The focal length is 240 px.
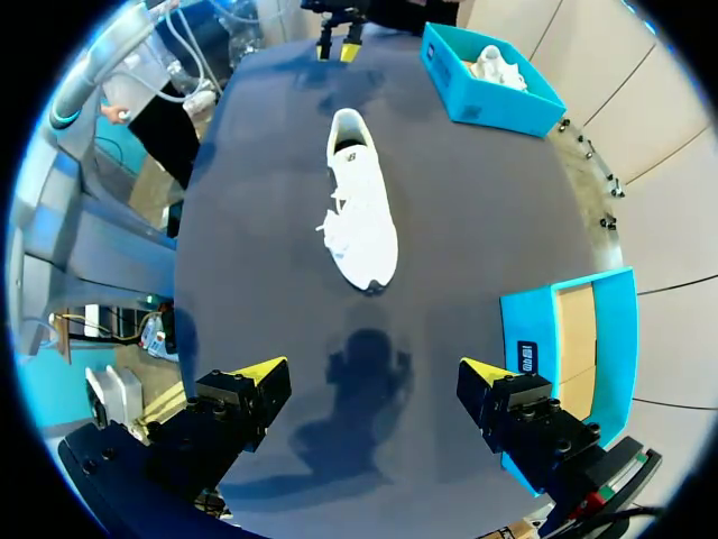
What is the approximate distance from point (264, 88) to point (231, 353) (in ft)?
2.286

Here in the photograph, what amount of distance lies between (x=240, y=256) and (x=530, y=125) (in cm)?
73.7

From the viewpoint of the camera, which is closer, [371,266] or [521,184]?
[371,266]

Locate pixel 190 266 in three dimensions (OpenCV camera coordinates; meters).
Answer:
(-0.378, -0.020, 0.377)

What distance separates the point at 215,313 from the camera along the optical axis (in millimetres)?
364

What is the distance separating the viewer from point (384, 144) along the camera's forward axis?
429 mm

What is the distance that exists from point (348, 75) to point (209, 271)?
603 mm

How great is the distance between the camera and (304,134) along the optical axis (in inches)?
16.99

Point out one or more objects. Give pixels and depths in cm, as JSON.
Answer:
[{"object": "shoe", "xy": [361, 215], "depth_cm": 31.7}]

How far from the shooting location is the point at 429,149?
1.412ft

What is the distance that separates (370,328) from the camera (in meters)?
0.370

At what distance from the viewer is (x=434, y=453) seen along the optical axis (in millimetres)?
333

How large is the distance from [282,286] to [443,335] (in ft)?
0.921

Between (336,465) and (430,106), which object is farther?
(430,106)

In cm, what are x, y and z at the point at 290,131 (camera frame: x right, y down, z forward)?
(-18.9, -32.2, 43.3)

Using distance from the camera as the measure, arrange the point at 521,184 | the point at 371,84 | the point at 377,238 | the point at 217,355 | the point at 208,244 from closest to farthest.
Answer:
the point at 377,238 < the point at 217,355 < the point at 208,244 < the point at 521,184 < the point at 371,84

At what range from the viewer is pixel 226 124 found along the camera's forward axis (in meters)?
0.442

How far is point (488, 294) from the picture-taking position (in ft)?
1.260
